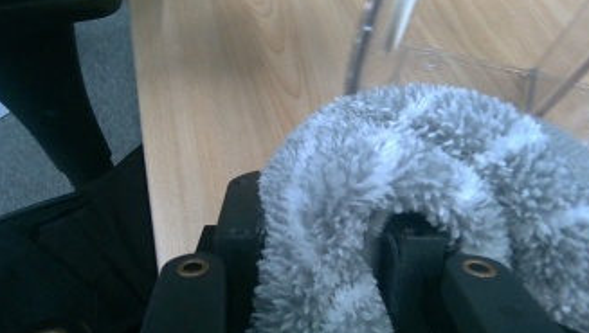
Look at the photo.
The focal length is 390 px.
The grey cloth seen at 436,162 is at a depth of 8.5 cm.
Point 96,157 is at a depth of 42.2 cm.
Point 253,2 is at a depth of 29.0 cm.
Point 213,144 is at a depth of 23.6 cm.
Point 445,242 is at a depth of 7.7 cm.
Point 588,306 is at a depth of 8.3 cm.
